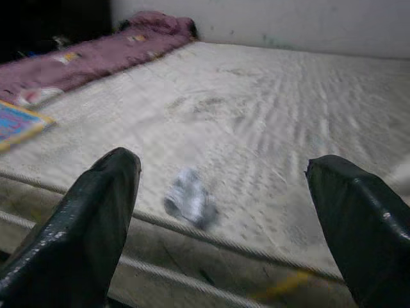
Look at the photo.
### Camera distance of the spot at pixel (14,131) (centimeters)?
55.6 cm

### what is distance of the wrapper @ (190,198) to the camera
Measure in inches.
14.3 in

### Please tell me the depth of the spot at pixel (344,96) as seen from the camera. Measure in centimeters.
79.2 cm

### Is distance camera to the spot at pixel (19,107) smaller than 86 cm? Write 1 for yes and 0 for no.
1

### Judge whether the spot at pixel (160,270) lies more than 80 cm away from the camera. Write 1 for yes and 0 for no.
0

